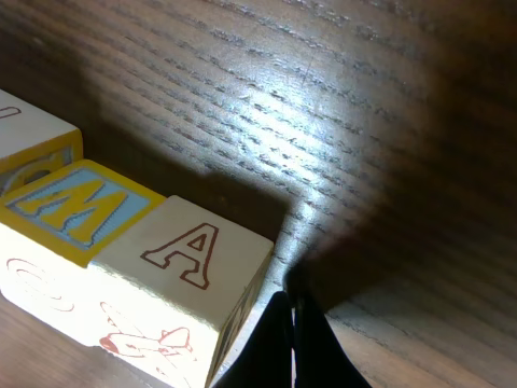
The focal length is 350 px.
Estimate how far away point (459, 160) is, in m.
0.065
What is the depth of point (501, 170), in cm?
6.3
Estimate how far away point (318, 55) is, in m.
0.064
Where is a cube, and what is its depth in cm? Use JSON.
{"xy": [177, 274], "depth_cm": 7.2}
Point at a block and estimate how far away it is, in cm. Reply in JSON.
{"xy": [52, 222], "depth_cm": 7.7}
